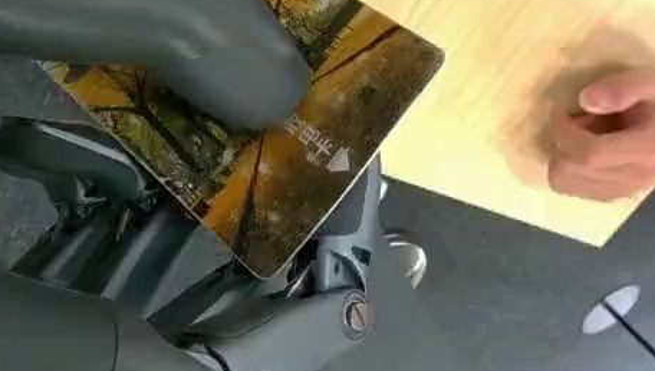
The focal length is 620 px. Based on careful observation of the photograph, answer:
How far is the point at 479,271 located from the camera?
79.80 inches

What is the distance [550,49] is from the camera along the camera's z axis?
400 mm

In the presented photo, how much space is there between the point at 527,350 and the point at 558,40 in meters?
2.392

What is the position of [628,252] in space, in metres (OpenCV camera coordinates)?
(1.151, 0.257, 2.433)

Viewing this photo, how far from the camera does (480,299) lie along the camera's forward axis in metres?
2.151

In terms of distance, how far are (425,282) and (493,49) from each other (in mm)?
1618

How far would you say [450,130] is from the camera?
0.405 m

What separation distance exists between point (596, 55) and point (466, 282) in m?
1.688

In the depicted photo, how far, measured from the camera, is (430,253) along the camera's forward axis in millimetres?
1858

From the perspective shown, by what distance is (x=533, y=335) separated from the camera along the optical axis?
8.193 ft

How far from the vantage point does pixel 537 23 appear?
383 millimetres

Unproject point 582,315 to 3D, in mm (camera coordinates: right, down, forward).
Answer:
(1041, 534, 2592)

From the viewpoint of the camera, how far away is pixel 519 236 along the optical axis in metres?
2.012

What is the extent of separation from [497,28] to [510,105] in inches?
2.49

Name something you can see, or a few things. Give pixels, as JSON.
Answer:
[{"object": "card", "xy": [262, 137]}]
